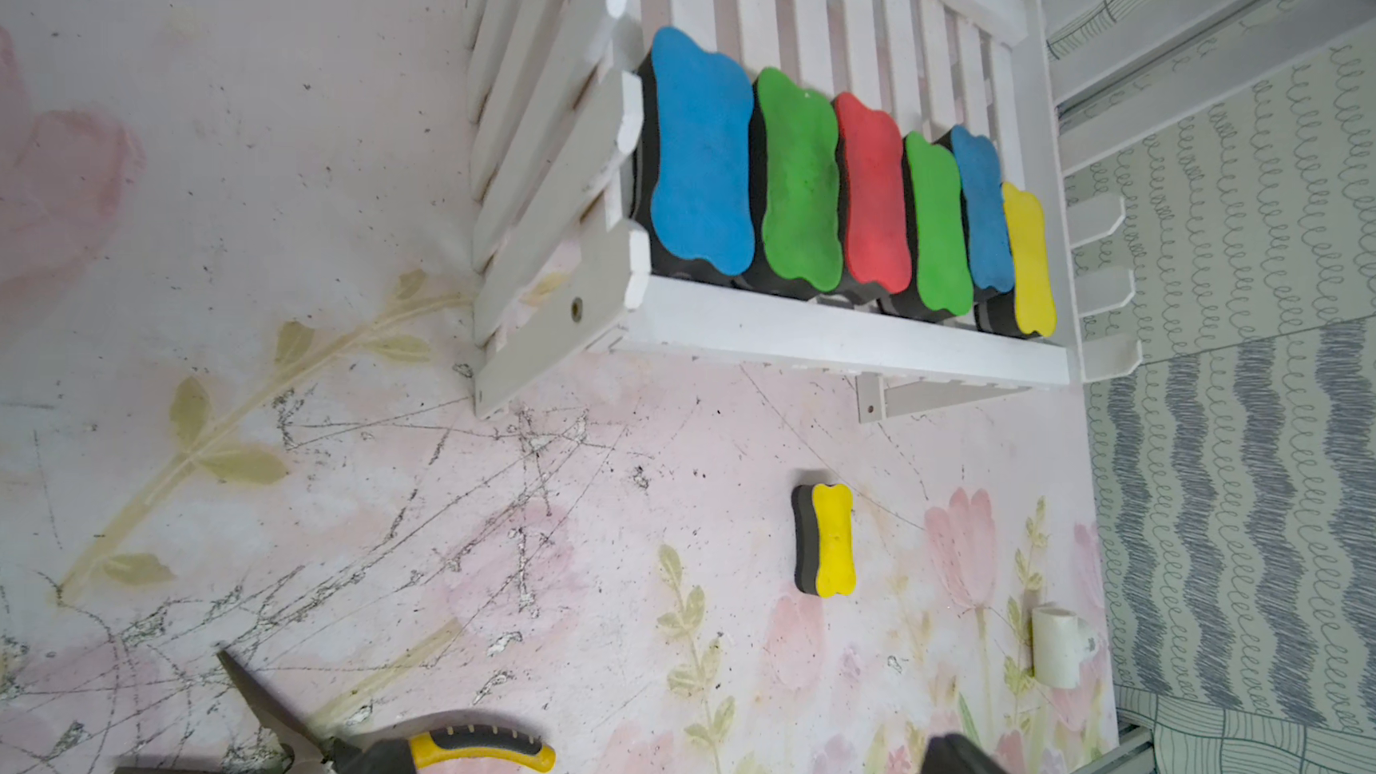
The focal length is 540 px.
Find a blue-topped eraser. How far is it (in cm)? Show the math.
Position in the image: (990, 258)
Edges: (971, 133), (997, 293)
Size in the image = sqrt((997 - 971)^2 + (293 - 133)^2) = 162 px
Real size: about 7.0 cm
Distance from the camera = focal length * real size / size in the image = 540 * 7.0 / 162 = 23.3 cm
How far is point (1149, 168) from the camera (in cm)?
63.1
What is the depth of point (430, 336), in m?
0.265
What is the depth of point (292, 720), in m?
0.220
